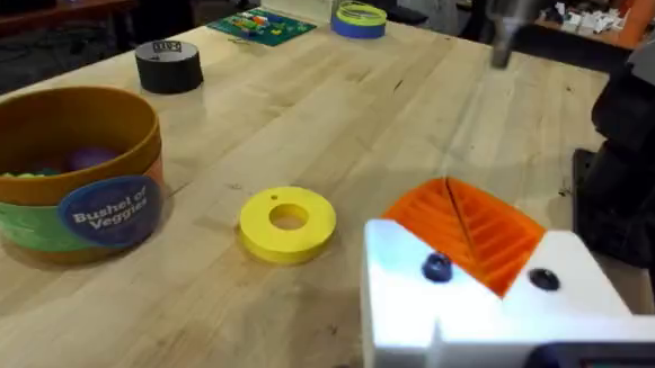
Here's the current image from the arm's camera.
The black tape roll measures 8 centimeters across.
